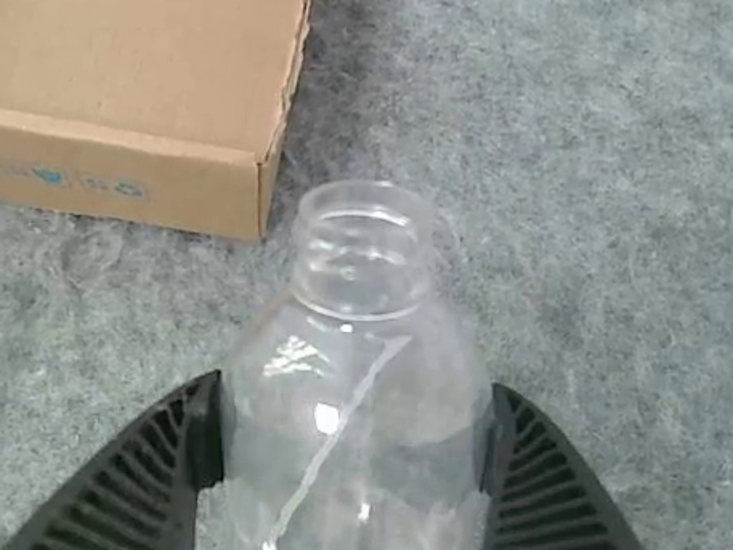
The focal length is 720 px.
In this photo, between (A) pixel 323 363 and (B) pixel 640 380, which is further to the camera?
(B) pixel 640 380

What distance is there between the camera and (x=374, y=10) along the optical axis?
277 millimetres

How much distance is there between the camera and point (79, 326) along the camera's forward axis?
22.3cm

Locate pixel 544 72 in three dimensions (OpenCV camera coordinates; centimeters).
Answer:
(6.6, -7.5, 27.3)

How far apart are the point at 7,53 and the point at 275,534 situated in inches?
8.24

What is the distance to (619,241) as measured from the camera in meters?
0.251

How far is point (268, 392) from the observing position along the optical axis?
0.405ft

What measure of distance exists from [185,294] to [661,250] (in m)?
0.160

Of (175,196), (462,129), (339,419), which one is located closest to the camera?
(339,419)

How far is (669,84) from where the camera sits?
277mm

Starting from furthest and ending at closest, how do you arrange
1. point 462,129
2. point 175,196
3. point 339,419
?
point 462,129 > point 175,196 > point 339,419

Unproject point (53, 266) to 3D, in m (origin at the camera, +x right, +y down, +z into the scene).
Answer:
(-0.101, -0.003, 0.229)

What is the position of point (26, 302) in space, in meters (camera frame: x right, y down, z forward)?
(-0.107, 0.009, 0.224)

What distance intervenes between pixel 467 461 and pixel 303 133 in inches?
6.23

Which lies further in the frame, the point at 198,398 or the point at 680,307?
the point at 680,307

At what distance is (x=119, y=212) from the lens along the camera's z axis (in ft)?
0.749

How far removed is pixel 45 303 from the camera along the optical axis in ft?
0.737

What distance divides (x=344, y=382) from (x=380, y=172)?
14.0cm

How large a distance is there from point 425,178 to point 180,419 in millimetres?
153

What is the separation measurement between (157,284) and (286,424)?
0.123m

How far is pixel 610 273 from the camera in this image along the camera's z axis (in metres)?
0.246

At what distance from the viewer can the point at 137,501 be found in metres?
0.099
